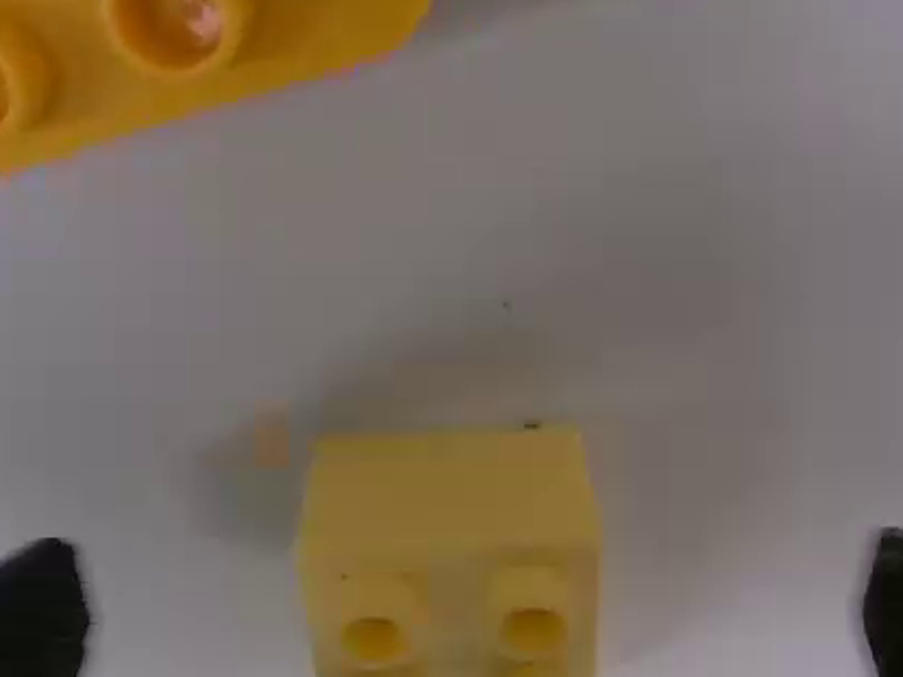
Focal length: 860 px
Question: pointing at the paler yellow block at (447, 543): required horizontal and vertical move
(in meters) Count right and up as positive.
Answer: [-0.002, 0.013]

